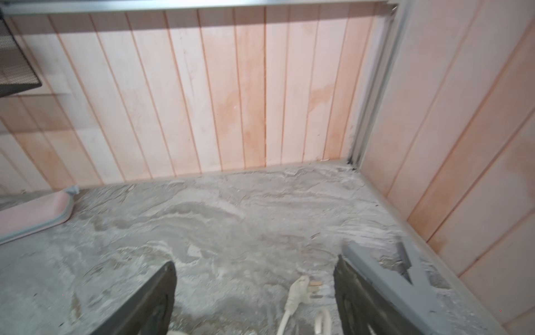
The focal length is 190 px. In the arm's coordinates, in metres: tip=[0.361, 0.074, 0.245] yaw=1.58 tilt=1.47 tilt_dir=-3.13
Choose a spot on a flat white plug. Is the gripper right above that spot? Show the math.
Flat white plug: pixel (299, 290)
Where the gripper would land: below the image
Error right in the image ≈ 0.052 m
Error up in the image ≈ 0.096 m
Image right, in the arm's axes = (cos(yaw), sin(yaw)) = (cos(1.58), sin(1.58)) = (-0.009, 1.000)
Image up, in the arm's axes = (-sin(yaw), cos(yaw)) = (-1.000, -0.009)
Move = error right × image right + error up × image up = 0.052 × (-0.009, 1.000) + 0.096 × (-1.000, -0.009) = (-0.096, 0.051) m
New position = tip + move = (0.361, 0.074) + (-0.096, 0.051) = (0.265, 0.125) m
Length of the move = √((-0.096)² + 0.051²) = 0.109 m
Lined up (within 0.02 m)? 0.109 ≥ 0.02, so no
